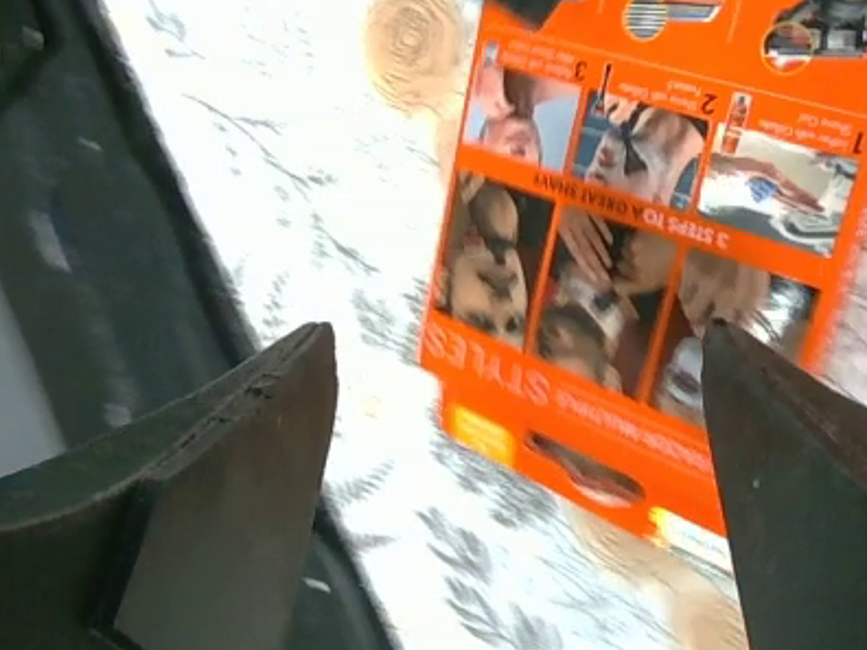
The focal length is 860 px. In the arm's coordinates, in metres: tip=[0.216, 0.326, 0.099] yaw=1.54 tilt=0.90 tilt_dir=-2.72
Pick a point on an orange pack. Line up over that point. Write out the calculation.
Orange pack: at (673, 152)
Spot straight below the gripper: (637, 297)
Gap right in the picture ≈ 0.009 m
Gap up in the picture ≈ 0.033 m
Picture right, in the arm's axes = (cos(yaw), sin(yaw)) = (cos(1.54), sin(1.54)) = (0.031, 1.000)
Picture up, in the arm's axes = (-sin(yaw), cos(yaw)) = (-1.000, 0.031)
Move = gap right × picture right + gap up × picture up = 0.009 × (0.031, 1.000) + 0.033 × (-1.000, 0.031) = (-0.033, 0.010) m
Target = tip + move = (0.216, 0.326) + (-0.033, 0.010) = (0.183, 0.336) m
Length of the move = √((-0.033)² + 0.010²) = 0.034 m
Lined up before the move (within 0.02 m)? 0.034 ≥ 0.02, so no
